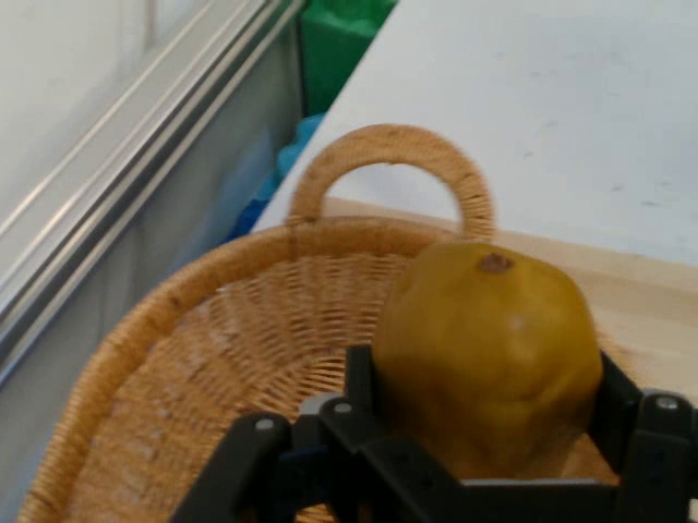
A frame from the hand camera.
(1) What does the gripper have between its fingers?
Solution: It is holding a rounded, yellow-brown item that looks like a fruit.
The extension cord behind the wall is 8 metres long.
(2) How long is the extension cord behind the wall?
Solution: The extension cord is 8 metres long.
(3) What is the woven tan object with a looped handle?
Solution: It is a wicker basket.
(4) How far from point 129,239 is the yellow pear at pixel 488,353 in centimetres? Digits only.
Solution: 58.6
(5) What's the depth of point 129,239 in this frame in centimetres? Digits only.
Solution: 66.9
(6) Find the depth of the yellow pear at pixel 488,353. In centimetres, please. Digits only.
Solution: 14.2
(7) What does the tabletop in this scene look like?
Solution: It is a white surface with some small dark marks and a pale wood-coloured strip along its edge.
(8) How far into the scene is point 113,371, counting from the camera in centimetres? Digits only.
Solution: 30.9
